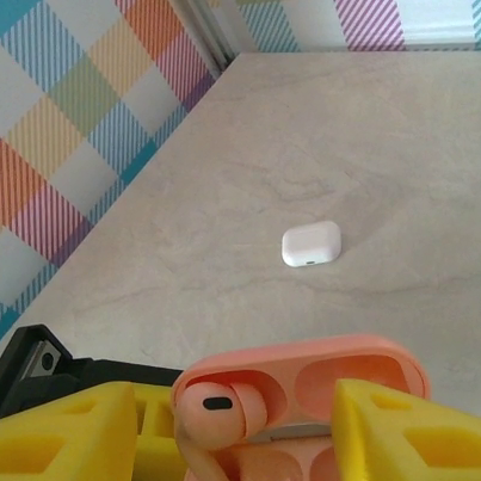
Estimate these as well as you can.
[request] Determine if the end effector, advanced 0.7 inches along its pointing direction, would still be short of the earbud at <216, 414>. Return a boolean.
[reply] False
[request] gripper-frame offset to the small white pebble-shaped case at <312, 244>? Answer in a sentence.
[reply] Go 3.2 inches to the right, 5.7 inches down and 13.3 inches forward.
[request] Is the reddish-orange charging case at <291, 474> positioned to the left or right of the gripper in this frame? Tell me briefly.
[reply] Easy: right.
